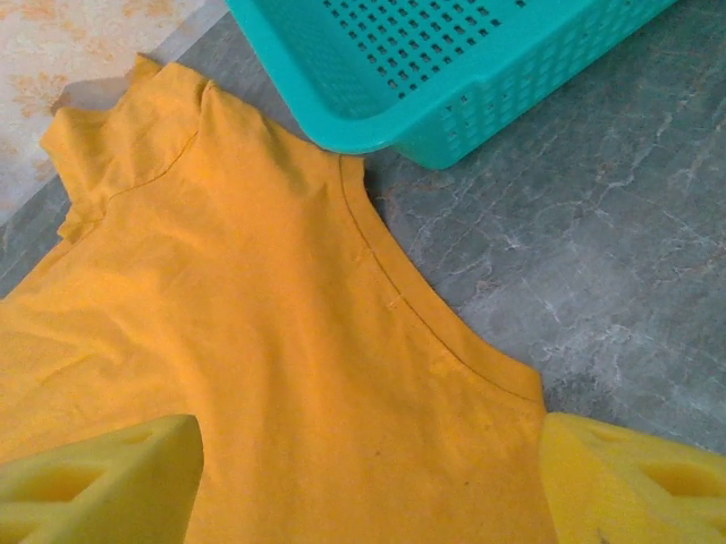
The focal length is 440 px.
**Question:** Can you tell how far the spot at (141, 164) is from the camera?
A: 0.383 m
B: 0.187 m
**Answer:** A

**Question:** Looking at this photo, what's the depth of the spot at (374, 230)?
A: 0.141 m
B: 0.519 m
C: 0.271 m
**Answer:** C

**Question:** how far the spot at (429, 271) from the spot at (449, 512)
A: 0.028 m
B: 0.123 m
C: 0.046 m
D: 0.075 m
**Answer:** B

